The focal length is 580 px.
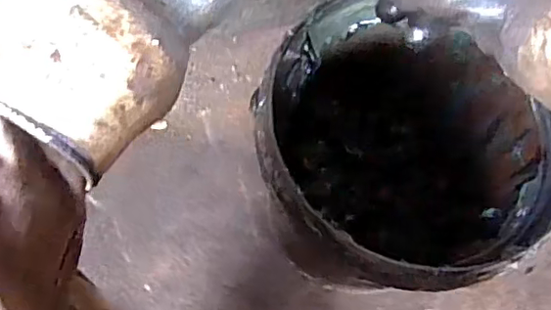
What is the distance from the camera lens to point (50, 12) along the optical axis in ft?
0.833

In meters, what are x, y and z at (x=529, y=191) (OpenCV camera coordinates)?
(0.254, 0.036, 0.588)

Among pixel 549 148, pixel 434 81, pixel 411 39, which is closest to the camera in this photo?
pixel 411 39

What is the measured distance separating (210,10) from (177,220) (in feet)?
1.886

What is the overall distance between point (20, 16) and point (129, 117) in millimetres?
66

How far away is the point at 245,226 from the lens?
2.744 ft

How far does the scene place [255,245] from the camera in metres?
0.834

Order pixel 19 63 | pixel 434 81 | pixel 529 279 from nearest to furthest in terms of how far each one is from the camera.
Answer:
1. pixel 19 63
2. pixel 434 81
3. pixel 529 279

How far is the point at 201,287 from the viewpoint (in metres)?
0.803

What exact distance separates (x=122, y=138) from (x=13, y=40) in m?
0.064

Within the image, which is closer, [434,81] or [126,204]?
[434,81]

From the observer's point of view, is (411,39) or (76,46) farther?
(411,39)

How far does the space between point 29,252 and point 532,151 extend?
0.529 meters

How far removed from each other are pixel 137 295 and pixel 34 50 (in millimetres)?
608

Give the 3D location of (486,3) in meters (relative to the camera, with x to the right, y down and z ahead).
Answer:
(0.141, -0.101, 0.387)

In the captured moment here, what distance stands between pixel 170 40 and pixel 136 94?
3.3cm

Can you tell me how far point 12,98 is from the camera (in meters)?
0.240

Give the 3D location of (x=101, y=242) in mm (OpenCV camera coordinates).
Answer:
(-249, 124, 819)

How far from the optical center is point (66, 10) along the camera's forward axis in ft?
0.840

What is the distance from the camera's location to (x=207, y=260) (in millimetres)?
815

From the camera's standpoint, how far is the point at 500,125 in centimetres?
67.1

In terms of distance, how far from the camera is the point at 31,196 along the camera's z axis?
0.852ft

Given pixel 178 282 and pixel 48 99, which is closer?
pixel 48 99
